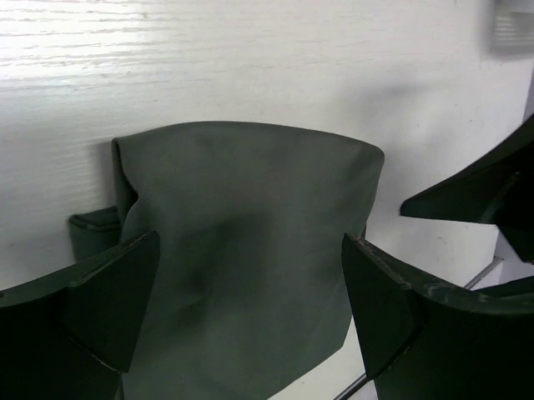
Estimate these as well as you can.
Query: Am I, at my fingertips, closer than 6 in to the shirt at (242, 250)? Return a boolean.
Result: True
